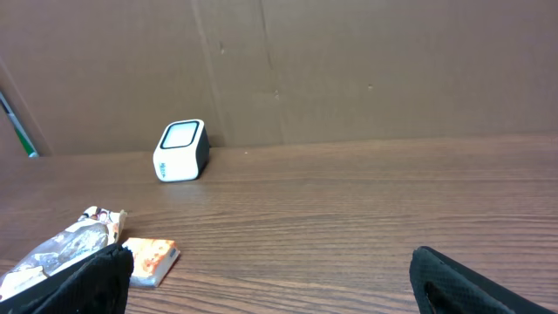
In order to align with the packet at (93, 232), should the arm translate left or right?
Left.
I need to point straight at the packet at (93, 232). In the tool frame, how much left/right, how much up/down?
10.2 in to the left and 7.5 in down.
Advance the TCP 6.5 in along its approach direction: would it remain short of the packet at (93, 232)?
Yes.
